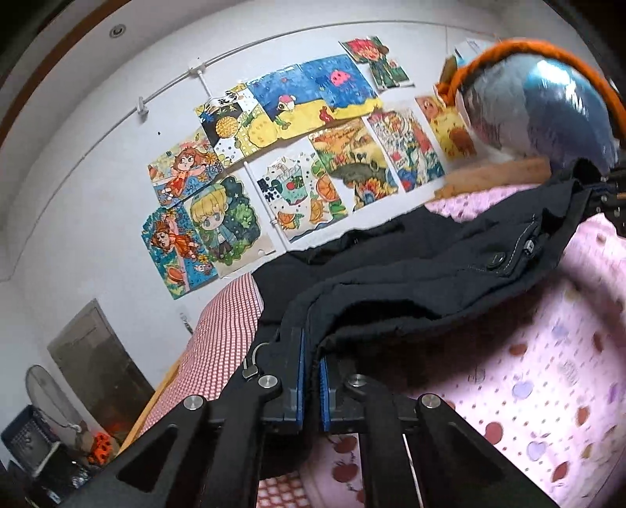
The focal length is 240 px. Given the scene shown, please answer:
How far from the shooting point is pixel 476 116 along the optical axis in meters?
0.488

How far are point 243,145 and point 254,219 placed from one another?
30.5 cm

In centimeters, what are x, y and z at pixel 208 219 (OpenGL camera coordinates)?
(-39.5, 20.6, -87.7)

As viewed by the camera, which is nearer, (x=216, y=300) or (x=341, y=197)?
(x=216, y=300)

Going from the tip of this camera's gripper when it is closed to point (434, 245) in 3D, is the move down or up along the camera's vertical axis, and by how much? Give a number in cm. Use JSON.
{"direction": "up", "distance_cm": 8.5}

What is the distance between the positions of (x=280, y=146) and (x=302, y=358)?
93.7 centimetres

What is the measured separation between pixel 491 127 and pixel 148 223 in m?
1.311

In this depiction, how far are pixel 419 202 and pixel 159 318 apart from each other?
1279 millimetres

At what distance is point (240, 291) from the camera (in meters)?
0.602

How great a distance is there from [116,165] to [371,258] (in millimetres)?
1166

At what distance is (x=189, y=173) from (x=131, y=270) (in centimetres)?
50.9

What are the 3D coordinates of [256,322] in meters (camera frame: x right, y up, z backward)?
(-0.106, -0.102, -0.471)

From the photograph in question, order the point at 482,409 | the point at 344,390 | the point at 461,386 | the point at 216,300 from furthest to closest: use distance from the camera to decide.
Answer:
1. the point at 216,300
2. the point at 461,386
3. the point at 482,409
4. the point at 344,390

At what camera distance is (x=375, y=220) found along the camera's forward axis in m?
0.952

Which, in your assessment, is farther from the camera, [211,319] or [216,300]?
[216,300]

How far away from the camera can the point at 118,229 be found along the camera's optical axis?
2.730 feet

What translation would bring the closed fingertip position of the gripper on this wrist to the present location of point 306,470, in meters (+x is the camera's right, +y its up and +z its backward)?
(-0.002, -0.119, -0.009)

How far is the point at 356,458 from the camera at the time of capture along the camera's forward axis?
0.135 metres

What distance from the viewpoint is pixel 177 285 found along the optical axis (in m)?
0.914

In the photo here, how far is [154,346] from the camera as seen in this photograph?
0.958 meters

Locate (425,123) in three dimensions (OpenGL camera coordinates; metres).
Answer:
(0.547, 0.700, -0.885)

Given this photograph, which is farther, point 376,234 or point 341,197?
point 341,197

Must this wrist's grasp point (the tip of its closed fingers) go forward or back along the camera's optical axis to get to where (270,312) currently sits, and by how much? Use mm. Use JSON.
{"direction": "forward", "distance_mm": 329}

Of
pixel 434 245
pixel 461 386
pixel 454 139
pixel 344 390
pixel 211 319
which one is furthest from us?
pixel 454 139

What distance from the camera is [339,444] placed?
0.508 ft

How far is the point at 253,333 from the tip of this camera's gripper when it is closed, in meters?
0.330

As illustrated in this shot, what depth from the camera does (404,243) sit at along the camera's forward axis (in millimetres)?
446
